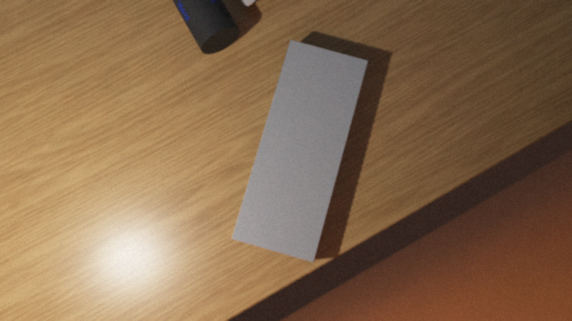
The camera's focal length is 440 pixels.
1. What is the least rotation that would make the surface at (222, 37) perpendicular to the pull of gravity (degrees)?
90 deg
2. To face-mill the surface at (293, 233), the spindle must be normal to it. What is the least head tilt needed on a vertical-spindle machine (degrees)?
0 deg
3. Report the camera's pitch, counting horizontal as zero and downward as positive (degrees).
83 deg
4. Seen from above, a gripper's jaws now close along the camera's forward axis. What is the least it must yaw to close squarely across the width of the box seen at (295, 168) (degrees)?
74 deg
